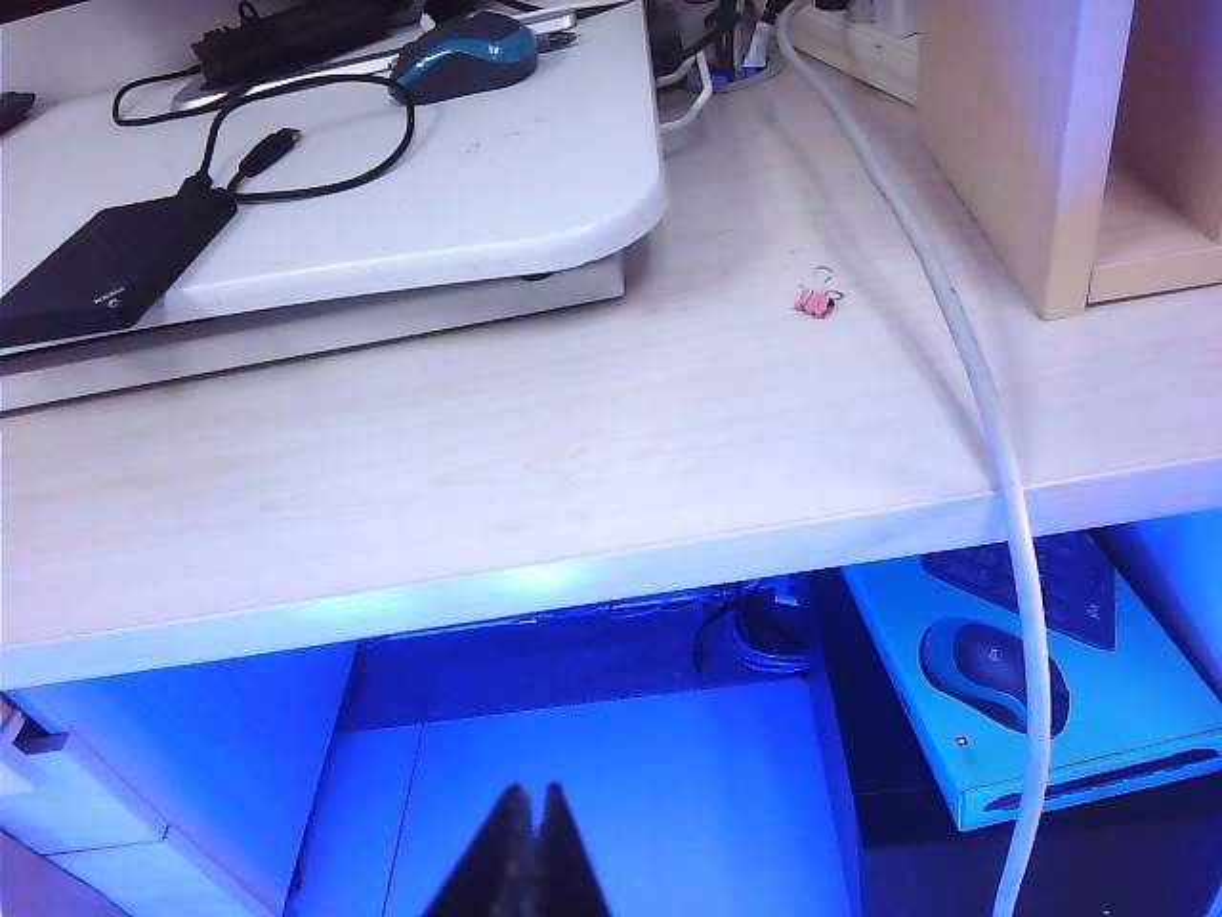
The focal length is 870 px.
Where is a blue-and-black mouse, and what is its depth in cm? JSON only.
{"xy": [478, 52], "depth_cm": 51.6}
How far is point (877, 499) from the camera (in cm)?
29.4
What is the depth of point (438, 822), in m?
0.958
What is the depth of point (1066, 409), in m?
0.306
